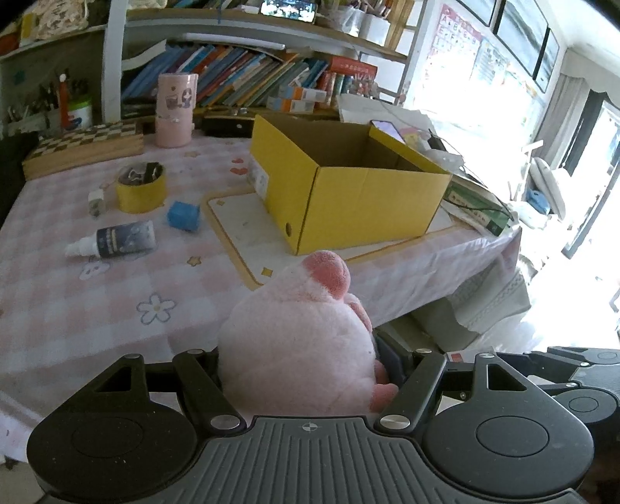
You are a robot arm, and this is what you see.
Depth of the cream mat near column 240, row 228 from the viewer? Report lengths in cm.
Answer: 37.4 cm
Depth of the open yellow box near column 349, row 197 from the viewer? Report lengths in cm.
Answer: 32.6 cm
Depth of the chessboard box near column 82, row 145 from the viewer? Report lengths in cm.
Answer: 40.3 cm
